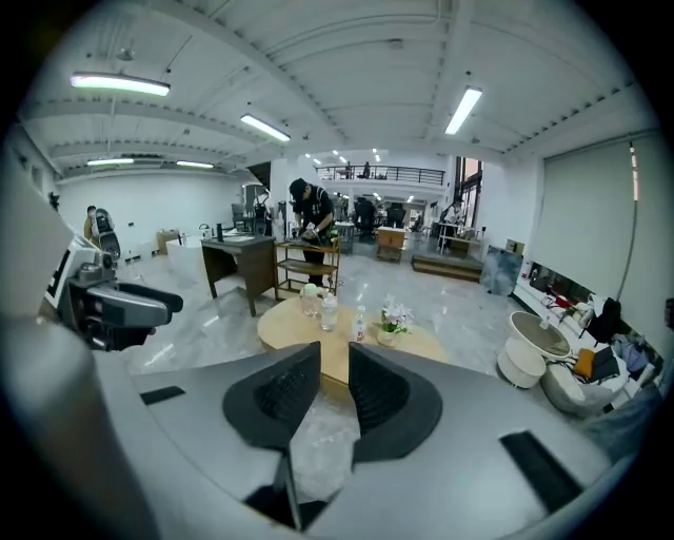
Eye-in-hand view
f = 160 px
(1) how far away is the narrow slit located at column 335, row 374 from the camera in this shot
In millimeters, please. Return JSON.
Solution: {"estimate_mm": 553}
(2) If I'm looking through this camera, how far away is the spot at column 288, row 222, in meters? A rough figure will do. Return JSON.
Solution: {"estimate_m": 4.30}
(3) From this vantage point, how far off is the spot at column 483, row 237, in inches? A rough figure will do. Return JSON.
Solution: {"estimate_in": 120}
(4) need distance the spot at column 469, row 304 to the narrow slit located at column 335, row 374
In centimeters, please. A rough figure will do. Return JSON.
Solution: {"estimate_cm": 233}
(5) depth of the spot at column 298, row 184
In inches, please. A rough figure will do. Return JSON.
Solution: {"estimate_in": 54}
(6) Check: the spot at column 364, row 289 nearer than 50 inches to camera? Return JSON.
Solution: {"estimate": false}
